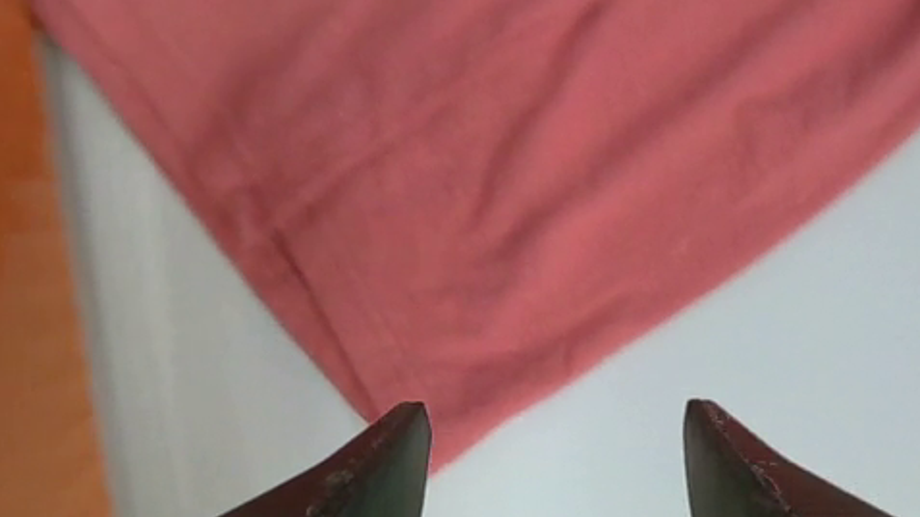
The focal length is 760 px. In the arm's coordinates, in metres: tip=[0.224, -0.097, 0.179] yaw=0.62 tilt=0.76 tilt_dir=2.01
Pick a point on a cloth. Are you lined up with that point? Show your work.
Cloth: pixel (485, 110)
Where the gripper would land if lowered vertically: (484, 308)
Gap right in the picture ≈ 0.001 m
Gap up in the picture ≈ 0.079 m
Picture right, in the arm's axes = (cos(yaw), sin(yaw)) = (cos(0.62), sin(0.62)) = (0.814, 0.581)
Picture up, in the arm's axes = (-sin(yaw), cos(yaw)) = (-0.581, 0.814)
Move = gap right × picture right + gap up × picture up = 0.001 × (0.814, 0.581) + 0.079 × (-0.581, 0.814) = (-0.045, 0.065) m
New position = tip + move = (0.224, -0.097) + (-0.045, 0.065) = (0.179, -0.032) m
Distance to move = √((-0.045)² + 0.065²) = 0.079 m
Lined up (within 0.02 m)? 0.079 ≥ 0.02, so no
